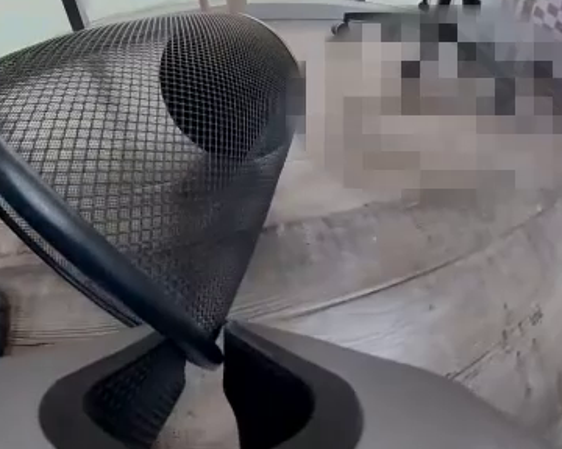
Could you estimate how far point 263,251 is from the camera in inches?
Answer:
10.4
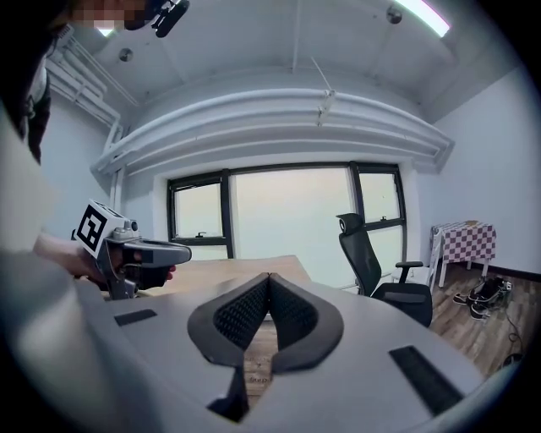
Could you estimate how far point 157,205 is from the camera in inches?
Answer:
49.5
